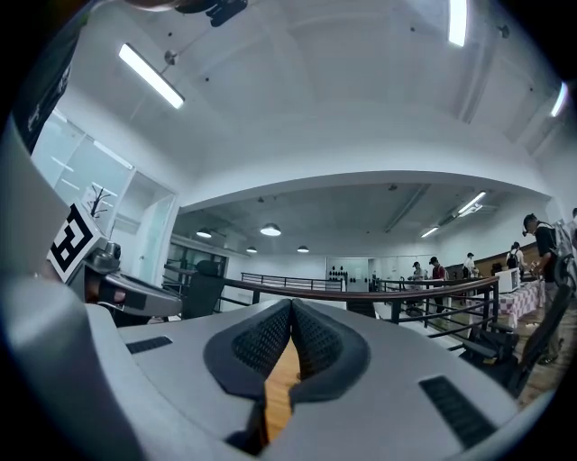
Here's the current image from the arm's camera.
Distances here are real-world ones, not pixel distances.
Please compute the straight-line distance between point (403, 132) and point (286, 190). 221 centimeters
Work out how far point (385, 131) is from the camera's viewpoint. 167 centimeters
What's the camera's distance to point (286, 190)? 208 centimeters
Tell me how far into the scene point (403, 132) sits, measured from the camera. 157 centimeters
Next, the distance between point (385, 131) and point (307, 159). 141 centimeters
